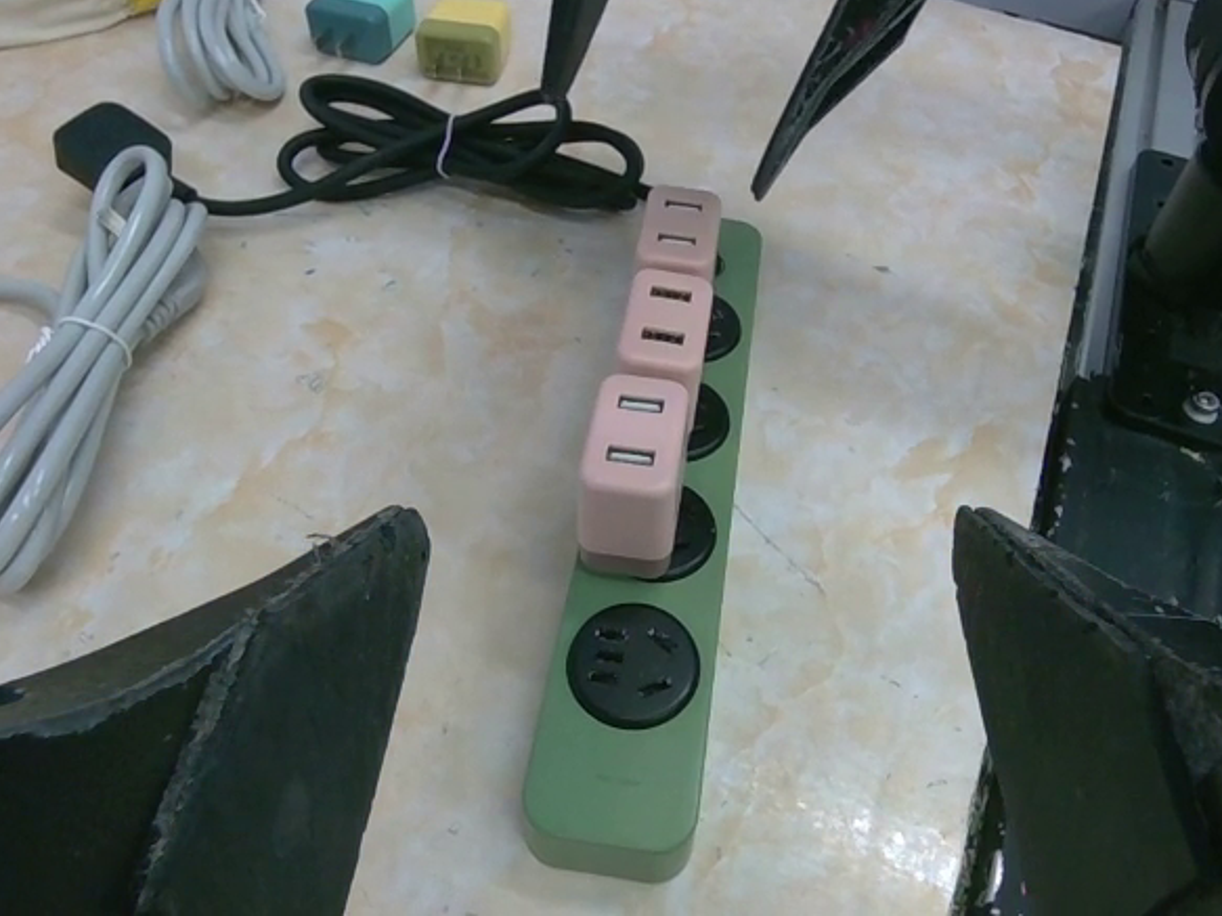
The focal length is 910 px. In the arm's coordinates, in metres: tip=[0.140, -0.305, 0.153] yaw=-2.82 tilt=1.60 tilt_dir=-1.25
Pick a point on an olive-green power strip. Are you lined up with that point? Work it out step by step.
Olive-green power strip: at (613, 784)
Spot straight below the gripper: (660, 776)
Gap right in the picture ≈ -0.012 m
Gap up in the picture ≈ -0.002 m
Picture right, in the arm's axes = (cos(yaw), sin(yaw)) = (cos(-2.82), sin(-2.82)) = (-0.949, -0.316)
Picture up, in the arm's axes = (-sin(yaw), cos(yaw)) = (0.316, -0.949)
Move = gap right * picture right + gap up * picture up = -0.012 * (-0.949, -0.316) + (-0.002) * (0.316, -0.949) = (0.011, 0.006) m
Goal = tip + move = (0.140, -0.305) + (0.011, 0.006) = (0.151, -0.299) m
Distance to move = sqrt(0.011^2 + 0.006^2) = 0.013 m
Lined up (within 0.02 m)? 0.013 < 0.02, so yes
